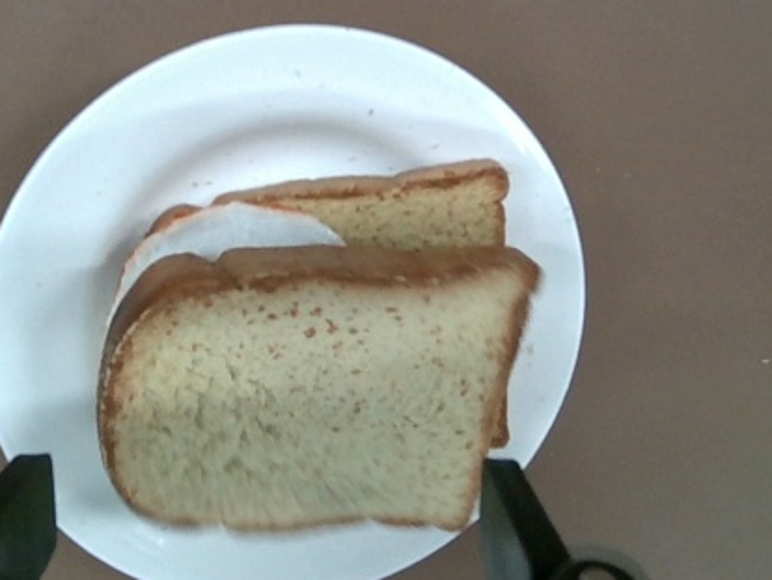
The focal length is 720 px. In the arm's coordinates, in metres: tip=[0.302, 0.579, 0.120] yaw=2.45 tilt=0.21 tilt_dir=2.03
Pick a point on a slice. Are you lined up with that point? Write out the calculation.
Slice: at (289, 386)
Spot straight below the gripper: (249, 383)
Error right in the picture ≈ 0.011 m
Error up in the picture ≈ -0.002 m
Picture right, in the arm's axes = (cos(yaw), sin(yaw)) = (cos(2.45), sin(2.45)) = (-0.770, 0.638)
Picture up, in the arm's axes = (-sin(yaw), cos(yaw)) = (-0.638, -0.770)
Move = error right * picture right + error up * picture up = 0.011 * (-0.770, 0.638) + (-0.002) * (-0.638, -0.770) = (-0.007, 0.009) m
Goal = tip + move = (0.302, 0.579) + (-0.007, 0.009) = (0.295, 0.588) m
Distance to move = sqrt((-0.007)^2 + 0.009^2) = 0.011 m
Lined up (within 0.02 m)? 0.011 < 0.02, so yes
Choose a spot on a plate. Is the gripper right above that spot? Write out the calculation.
Plate: at (261, 107)
Spot straight below the gripper: (249, 383)
Error right in the picture ≈ 0.012 m
Error up in the picture ≈ 0.076 m
Picture right, in the arm's axes = (cos(yaw), sin(yaw)) = (cos(2.45), sin(2.45)) = (-0.770, 0.638)
Picture up, in the arm's axes = (-sin(yaw), cos(yaw)) = (-0.638, -0.770)
Move = error right * picture right + error up * picture up = 0.012 * (-0.770, 0.638) + 0.076 * (-0.638, -0.770) = (-0.058, -0.051) m
Goal = tip + move = (0.302, 0.579) + (-0.058, -0.051) = (0.244, 0.528) m
Distance to move = sqrt((-0.058)^2 + (-0.051)^2) = 0.077 m
Lined up (within 0.02 m)? 0.077 >= 0.02, so no
